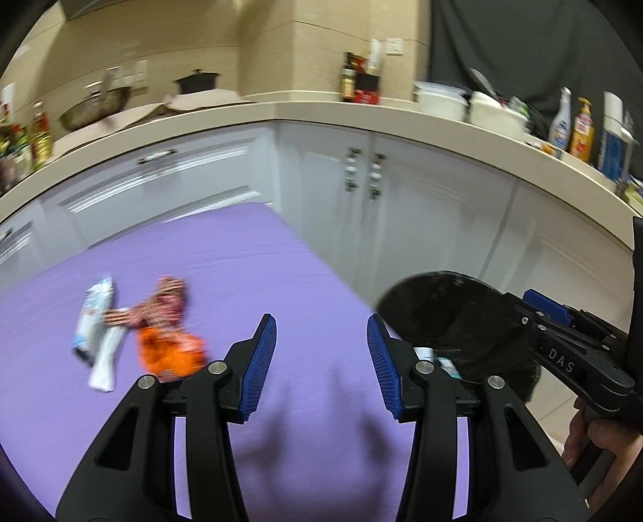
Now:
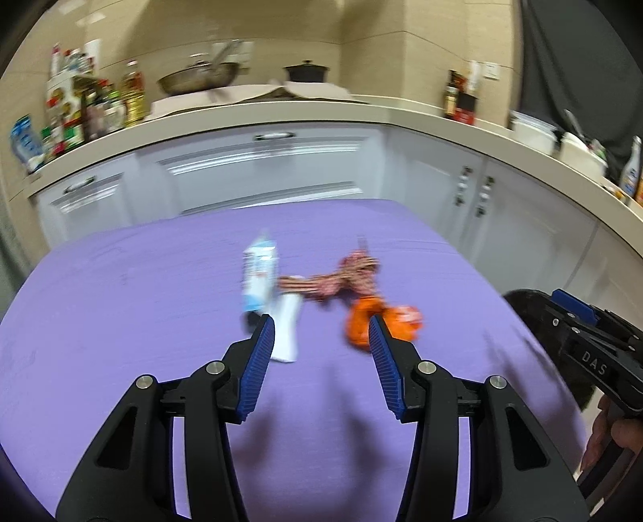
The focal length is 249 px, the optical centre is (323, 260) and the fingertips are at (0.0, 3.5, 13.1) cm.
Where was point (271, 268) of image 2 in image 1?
[103, 304]
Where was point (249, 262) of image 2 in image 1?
[87, 301]
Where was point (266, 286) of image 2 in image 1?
[93, 323]
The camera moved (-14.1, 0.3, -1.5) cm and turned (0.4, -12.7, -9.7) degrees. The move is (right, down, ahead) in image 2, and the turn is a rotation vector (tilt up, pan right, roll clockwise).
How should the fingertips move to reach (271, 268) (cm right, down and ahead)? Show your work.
In image 1: (103, 304)
Lens distortion: too large to triangulate
Depth by eye: about 25.1 cm
Right of the camera = (x - centre x) * depth / focal length = (271 - 323) * 25.1 / 249 = -5.2 cm
Down from the camera = (y - centre y) * depth / focal length = (268 - 260) * 25.1 / 249 = 0.8 cm
Offset = (right, down, depth) - fingertips = (-5.2, 0.8, 25.1) - (0.0, 3.5, 13.1) = (-5.2, -2.7, 12.0) cm
Between the fingers? no
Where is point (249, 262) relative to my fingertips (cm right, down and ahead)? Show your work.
In image 1: (87, 301)
Lens distortion: too large to triangulate
Depth by eye: about 24.4 cm
Right of the camera: about -7.5 cm
Down from the camera: about 0.3 cm
Offset = (right, down, depth) - fingertips = (-7.5, 0.3, 24.4) - (0.0, 3.5, 13.1) = (-7.5, -3.2, 11.3) cm
Between the fingers? no
